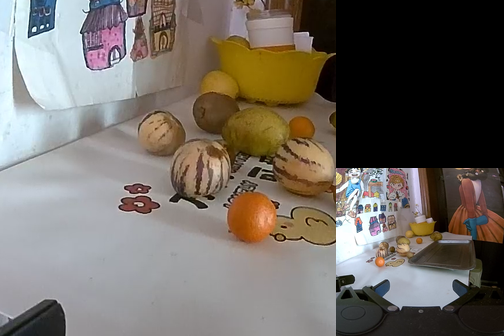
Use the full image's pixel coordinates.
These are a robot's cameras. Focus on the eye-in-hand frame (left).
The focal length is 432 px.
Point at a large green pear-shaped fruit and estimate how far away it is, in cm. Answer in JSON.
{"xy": [255, 130], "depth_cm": 43.9}
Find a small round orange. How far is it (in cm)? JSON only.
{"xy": [252, 217], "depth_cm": 27.9}
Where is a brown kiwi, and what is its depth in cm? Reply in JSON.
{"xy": [214, 111], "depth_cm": 50.9}
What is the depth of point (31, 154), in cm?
39.9
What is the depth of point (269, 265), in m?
0.269
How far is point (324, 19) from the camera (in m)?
0.958
